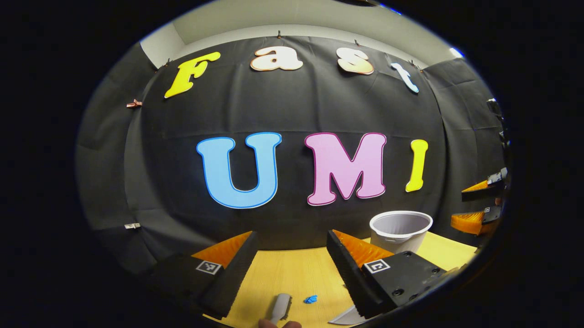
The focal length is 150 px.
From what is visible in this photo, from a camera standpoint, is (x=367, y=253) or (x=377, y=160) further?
(x=377, y=160)

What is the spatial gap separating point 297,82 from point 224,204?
0.621 meters

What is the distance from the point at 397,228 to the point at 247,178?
616 mm

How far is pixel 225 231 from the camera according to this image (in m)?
0.533

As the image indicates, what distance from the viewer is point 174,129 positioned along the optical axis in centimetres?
46.1

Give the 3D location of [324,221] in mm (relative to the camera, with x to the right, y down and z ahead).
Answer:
(138, 261, 559)

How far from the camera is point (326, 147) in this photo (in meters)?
0.499

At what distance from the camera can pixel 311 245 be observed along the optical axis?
23.44 inches

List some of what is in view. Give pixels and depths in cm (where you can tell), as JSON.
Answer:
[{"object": "white ribbed bin", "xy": [400, 230], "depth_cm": 39.5}, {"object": "small grey broom", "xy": [281, 307]}, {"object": "yellow desktop", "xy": [292, 273], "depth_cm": 45.3}, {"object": "dustpan", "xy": [344, 316]}]

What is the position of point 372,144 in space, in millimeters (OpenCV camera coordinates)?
(324, -100, 510)

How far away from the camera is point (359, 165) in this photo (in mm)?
513

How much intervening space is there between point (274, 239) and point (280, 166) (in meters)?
0.375

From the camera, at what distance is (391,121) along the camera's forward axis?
0.524 m

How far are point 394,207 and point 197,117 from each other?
0.987m

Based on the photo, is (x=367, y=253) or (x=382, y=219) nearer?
(x=367, y=253)

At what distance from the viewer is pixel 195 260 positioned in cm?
6.0

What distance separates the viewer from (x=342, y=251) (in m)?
0.089
